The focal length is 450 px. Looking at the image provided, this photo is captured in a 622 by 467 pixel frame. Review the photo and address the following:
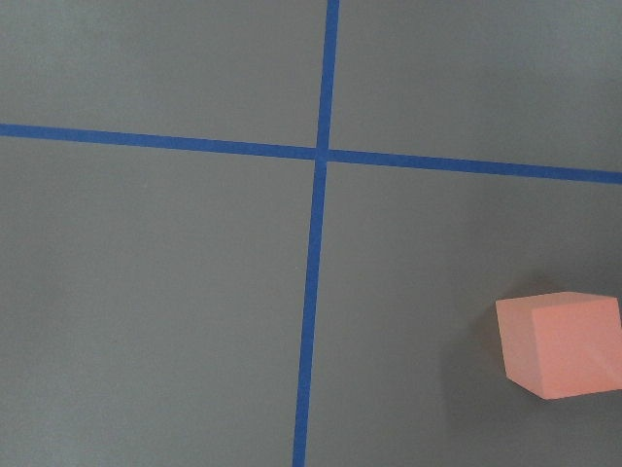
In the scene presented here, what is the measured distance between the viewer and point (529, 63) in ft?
1.217

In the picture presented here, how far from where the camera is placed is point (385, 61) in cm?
36.9

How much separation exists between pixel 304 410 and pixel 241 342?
0.073 meters

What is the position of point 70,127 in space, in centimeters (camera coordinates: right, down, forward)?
(-19.4, -8.7, 36.3)

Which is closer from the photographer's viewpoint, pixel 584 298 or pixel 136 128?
pixel 584 298

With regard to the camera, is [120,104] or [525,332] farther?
[120,104]

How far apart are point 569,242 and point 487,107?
0.129 metres

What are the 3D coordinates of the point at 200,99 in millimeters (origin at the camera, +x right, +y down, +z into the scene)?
(-89, -110, 365)

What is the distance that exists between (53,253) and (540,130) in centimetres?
40.6

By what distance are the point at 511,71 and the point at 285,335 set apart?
284mm

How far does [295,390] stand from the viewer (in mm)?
360

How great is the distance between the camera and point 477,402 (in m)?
0.363

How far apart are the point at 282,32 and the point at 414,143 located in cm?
14.1

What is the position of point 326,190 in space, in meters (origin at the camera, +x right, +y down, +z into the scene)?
(0.012, -0.037, 0.365)

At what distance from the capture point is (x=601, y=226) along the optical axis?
1.209ft

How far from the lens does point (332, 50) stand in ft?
1.209

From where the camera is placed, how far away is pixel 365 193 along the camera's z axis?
14.40 inches

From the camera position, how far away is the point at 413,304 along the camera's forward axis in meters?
0.364

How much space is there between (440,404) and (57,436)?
30.5 cm

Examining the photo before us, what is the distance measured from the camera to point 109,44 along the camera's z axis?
0.365 meters

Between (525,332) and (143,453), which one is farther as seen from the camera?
(143,453)
